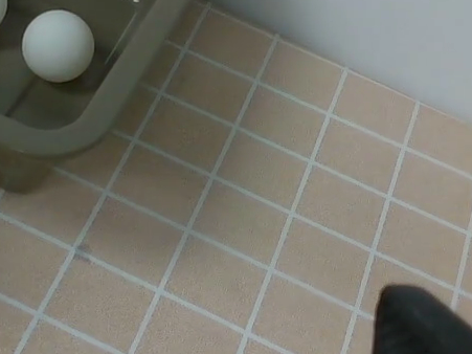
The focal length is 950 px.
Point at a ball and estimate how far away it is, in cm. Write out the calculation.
Pixel: (58, 38)
Endpoints: (32, 20), (83, 71)
Size in the image = √((83 - 32)² + (71 - 20)²) = 72 px
Actual size ≈ 3.9 cm
Distance from the camera = focal length × actual size / size in the image = 950 × 3.9 / 72 = 51.5 cm
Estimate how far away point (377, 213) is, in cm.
53.4
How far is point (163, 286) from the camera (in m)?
0.479
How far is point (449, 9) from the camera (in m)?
0.547
